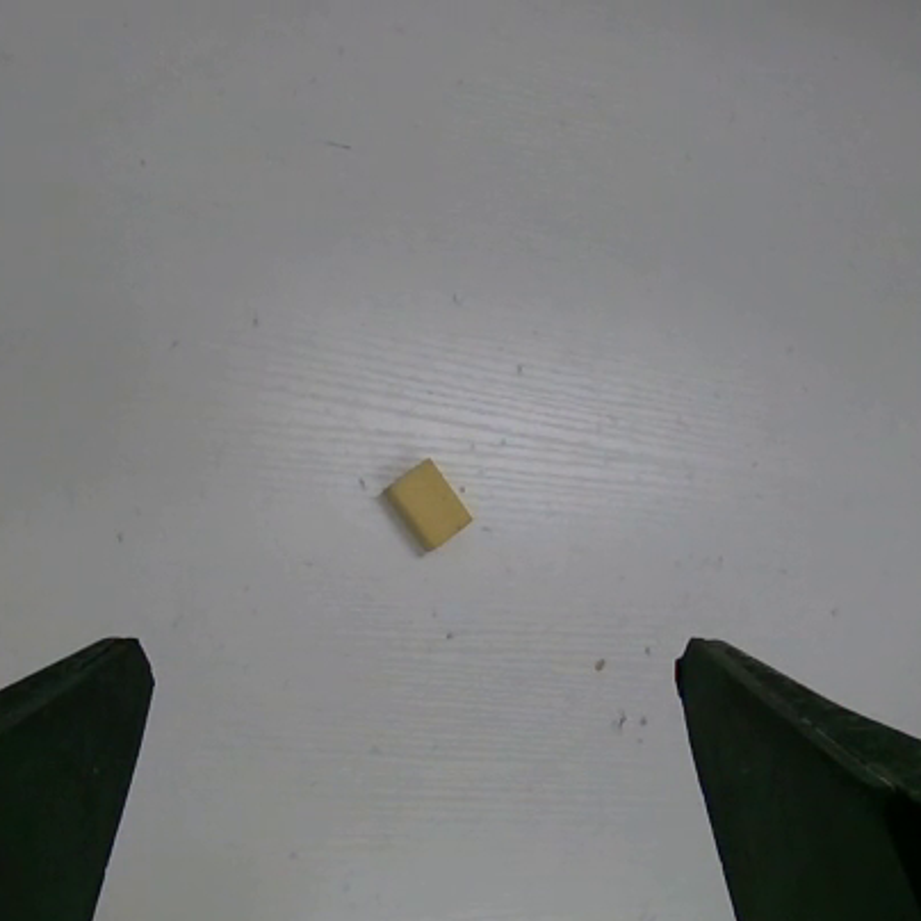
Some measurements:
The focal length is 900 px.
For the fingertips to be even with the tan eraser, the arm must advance 7 in.
